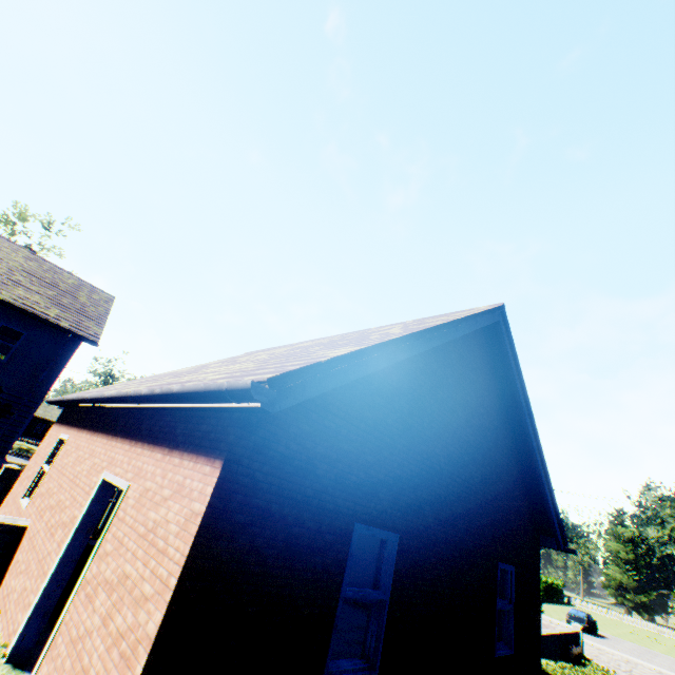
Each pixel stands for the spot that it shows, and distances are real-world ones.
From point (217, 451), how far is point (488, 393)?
6.85 meters

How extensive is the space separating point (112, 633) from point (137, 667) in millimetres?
639

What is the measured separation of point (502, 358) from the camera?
8.34m

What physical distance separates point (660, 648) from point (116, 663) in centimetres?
5997

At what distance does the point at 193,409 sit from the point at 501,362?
726 centimetres

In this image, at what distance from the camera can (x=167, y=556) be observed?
3012 millimetres

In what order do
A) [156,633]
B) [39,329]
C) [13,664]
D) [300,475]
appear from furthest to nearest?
1. [39,329]
2. [13,664]
3. [300,475]
4. [156,633]

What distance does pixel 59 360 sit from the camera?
1684cm

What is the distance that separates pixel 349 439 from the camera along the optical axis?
4.45 metres

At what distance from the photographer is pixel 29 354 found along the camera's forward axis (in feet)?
52.6

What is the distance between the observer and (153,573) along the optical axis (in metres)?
3.02

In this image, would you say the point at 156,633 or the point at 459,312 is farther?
the point at 459,312

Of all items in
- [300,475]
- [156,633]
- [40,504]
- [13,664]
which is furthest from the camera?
[40,504]

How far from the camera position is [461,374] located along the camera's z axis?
7199 mm

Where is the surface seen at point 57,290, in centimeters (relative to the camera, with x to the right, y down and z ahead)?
(-1588, -266, 1914)

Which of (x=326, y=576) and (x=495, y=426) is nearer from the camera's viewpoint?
(x=326, y=576)

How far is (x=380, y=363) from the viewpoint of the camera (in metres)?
4.29

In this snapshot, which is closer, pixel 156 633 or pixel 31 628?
pixel 156 633

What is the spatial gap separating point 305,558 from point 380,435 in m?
1.86

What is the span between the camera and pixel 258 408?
3035 millimetres

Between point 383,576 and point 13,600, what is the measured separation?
5444 millimetres

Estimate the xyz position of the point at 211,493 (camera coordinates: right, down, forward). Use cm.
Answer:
(-114, 141, 305)

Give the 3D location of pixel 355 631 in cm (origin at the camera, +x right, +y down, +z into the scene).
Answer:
(49, 783, 899)
